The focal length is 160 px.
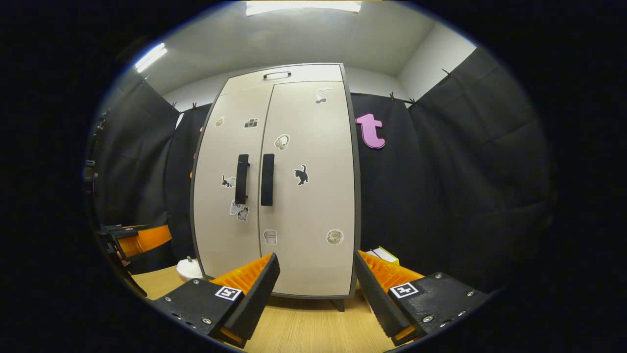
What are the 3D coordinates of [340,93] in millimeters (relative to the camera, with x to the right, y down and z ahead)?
(86, -328, 439)

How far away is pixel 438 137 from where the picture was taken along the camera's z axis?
2.245ft

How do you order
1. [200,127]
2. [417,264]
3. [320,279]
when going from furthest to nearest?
[200,127], [417,264], [320,279]

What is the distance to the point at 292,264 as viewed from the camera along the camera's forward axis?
36.0 cm

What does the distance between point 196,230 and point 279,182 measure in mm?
356

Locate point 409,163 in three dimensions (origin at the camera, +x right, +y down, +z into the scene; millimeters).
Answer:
(585, -123, 834)

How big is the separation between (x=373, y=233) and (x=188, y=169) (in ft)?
4.016

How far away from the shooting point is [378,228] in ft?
2.574

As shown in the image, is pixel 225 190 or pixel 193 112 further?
pixel 193 112

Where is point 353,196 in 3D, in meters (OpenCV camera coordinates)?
(0.099, 0.046, 0.387)

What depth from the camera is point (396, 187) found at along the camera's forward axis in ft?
2.679

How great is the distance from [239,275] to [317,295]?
39.6cm

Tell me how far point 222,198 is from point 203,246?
8.50 inches

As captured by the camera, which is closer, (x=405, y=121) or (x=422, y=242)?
(x=422, y=242)

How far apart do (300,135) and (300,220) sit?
26.0 cm

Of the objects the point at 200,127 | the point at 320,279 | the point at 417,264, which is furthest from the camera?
the point at 200,127

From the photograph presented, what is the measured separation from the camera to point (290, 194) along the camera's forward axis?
1.274ft

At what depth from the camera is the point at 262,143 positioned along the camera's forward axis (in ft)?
1.359

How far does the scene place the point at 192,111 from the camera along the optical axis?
2.583ft

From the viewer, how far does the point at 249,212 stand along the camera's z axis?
1.256ft

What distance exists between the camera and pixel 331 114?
1.390 feet

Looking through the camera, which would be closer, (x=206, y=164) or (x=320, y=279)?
(x=320, y=279)

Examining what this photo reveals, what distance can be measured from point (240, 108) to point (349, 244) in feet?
1.962
